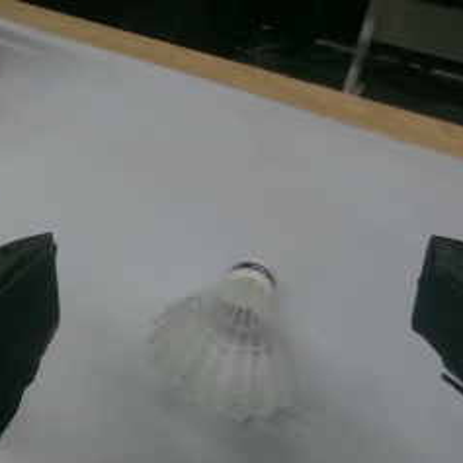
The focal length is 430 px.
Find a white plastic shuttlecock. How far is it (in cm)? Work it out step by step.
Pixel: (223, 356)
Edges: (156, 364), (283, 332)
Size in the image = √((283 - 156)² + (364 - 332)²) = 131 px
Physical size ≈ 6.8 cm
Distance from the camera = focal length · physical size / size in the image = 430 · 6.8 / 131 = 22.3 cm
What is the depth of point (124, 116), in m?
0.363
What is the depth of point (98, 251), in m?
0.255
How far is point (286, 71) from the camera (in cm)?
182.7
